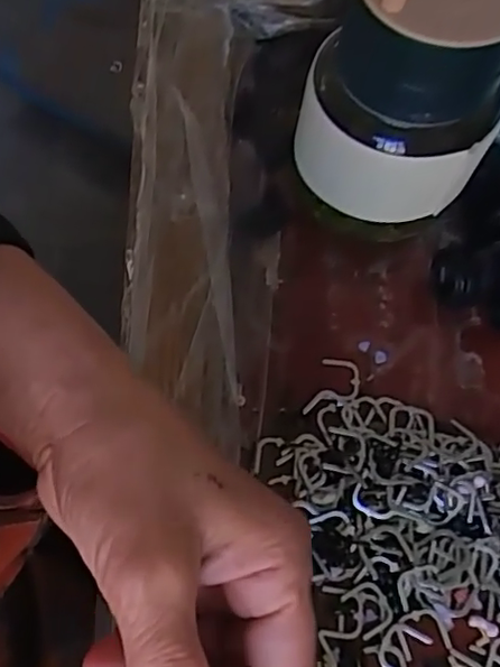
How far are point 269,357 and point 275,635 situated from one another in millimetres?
142

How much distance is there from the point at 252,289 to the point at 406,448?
9.7cm

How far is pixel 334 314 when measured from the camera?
1.003 feet

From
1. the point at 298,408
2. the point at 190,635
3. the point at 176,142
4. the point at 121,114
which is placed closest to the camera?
the point at 190,635

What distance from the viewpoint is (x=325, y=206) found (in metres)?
0.310

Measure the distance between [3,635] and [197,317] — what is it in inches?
6.16

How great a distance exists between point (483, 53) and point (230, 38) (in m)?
0.157

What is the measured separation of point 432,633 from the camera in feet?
0.842

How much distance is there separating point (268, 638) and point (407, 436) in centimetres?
13.2

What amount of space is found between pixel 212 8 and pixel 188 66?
4.3cm

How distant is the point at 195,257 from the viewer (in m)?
0.290

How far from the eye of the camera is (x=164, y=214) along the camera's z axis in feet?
0.977

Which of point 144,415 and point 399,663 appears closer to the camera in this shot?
point 144,415

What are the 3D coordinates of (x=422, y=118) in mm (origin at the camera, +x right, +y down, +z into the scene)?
(60, -77, 249)

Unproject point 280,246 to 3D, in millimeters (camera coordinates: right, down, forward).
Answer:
(13, -41, 316)

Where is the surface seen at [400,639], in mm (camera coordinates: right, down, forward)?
(57, 118, 254)

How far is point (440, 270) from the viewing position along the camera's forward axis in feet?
1.016

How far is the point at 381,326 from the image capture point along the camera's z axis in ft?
1.006

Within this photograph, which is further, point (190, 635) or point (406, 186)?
point (406, 186)

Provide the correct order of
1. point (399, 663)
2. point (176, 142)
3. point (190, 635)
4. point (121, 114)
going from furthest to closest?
point (121, 114)
point (176, 142)
point (399, 663)
point (190, 635)

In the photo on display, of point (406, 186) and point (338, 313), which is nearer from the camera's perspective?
point (406, 186)

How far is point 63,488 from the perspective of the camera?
0.537 feet

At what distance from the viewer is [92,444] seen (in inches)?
6.40
